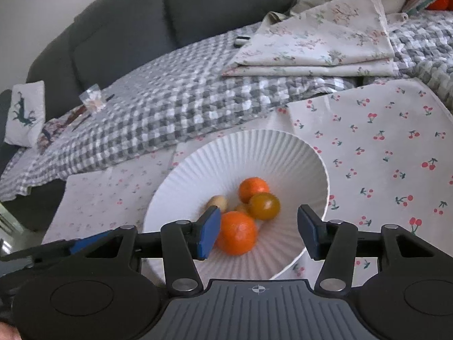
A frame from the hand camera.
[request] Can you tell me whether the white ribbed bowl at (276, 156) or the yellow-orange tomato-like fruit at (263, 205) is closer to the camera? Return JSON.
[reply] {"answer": "yellow-orange tomato-like fruit"}
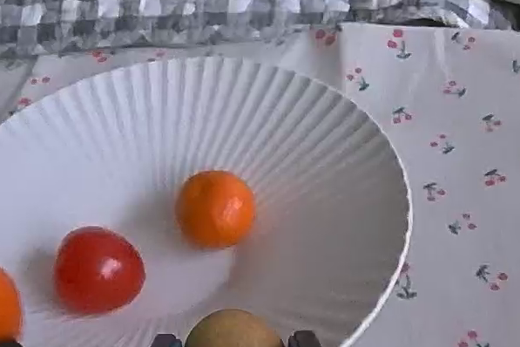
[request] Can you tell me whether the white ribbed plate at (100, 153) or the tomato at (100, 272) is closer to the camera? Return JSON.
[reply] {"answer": "tomato"}
